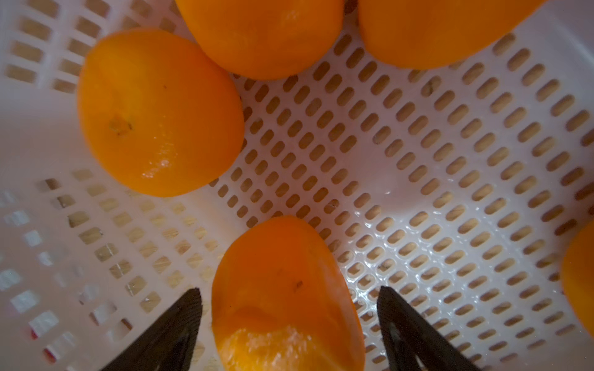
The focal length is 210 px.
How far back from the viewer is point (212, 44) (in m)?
0.083

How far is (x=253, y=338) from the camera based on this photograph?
0.234 feet

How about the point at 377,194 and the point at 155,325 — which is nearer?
the point at 155,325

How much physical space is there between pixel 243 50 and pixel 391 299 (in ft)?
0.365

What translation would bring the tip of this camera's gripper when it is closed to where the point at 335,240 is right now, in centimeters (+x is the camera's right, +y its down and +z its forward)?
(2.9, -1.4, 4.2)

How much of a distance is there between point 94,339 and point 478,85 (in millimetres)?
205

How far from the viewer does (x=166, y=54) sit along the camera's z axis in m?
0.085

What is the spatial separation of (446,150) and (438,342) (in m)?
0.089

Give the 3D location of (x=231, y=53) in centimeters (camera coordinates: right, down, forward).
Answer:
(-2.4, -4.8, 8.4)

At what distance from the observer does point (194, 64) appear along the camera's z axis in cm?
9.0

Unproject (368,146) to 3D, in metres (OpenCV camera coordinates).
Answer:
(0.045, -0.019, 0.122)

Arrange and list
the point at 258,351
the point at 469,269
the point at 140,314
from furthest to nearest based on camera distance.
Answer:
the point at 469,269 > the point at 140,314 > the point at 258,351

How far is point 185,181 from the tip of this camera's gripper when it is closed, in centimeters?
7.3

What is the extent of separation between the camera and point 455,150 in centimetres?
11.2

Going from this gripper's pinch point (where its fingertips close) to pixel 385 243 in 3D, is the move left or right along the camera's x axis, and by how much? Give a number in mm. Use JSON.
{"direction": "right", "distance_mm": 59}

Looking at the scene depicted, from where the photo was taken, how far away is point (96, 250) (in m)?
0.099

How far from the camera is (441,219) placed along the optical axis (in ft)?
0.395

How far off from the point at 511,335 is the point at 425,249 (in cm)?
6.7

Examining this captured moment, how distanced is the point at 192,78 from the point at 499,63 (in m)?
0.144

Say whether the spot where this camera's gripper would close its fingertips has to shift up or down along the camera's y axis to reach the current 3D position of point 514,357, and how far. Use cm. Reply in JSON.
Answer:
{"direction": "down", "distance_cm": 4.9}

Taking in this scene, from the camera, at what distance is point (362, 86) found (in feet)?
0.380

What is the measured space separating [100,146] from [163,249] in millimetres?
58

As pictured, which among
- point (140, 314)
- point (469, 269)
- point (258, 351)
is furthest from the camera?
point (469, 269)

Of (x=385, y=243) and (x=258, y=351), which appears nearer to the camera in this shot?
(x=258, y=351)

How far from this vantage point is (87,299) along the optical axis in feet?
0.292

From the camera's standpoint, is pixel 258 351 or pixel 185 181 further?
pixel 185 181

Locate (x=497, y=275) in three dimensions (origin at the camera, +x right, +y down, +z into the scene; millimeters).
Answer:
(118, 50, 118)
